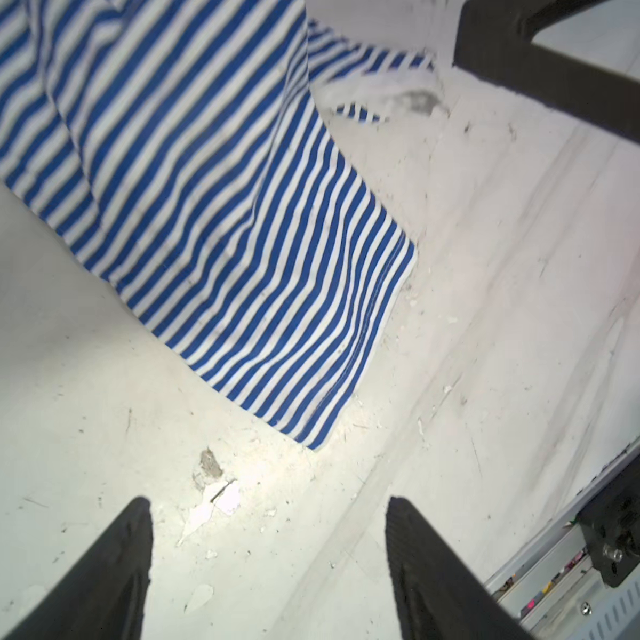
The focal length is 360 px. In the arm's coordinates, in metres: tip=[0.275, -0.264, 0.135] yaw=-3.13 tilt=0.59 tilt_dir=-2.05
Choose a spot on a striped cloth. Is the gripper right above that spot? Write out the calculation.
Striped cloth: pixel (145, 123)
Where the gripper would land: (209, 421)
Gap right in the image ≈ -0.035 m
Gap up in the image ≈ 0.128 m
Image right, in the arm's axes = (cos(yaw), sin(yaw)) = (cos(-3.13), sin(-3.13)) = (-1.000, -0.012)
Image up, in the arm's axes = (-sin(yaw), cos(yaw)) = (0.012, -1.000)
Move = gap right · image right + gap up · image up = -0.035 · (-1.000, -0.012) + 0.128 · (0.012, -1.000) = (0.037, -0.128) m
New position = tip + move = (0.275, -0.264) + (0.037, -0.128) = (0.312, -0.392) m
Length of the move = √(0.037² + (-0.128)²) = 0.133 m
Lined up (within 0.02 m)? 0.133 ≥ 0.02, so no
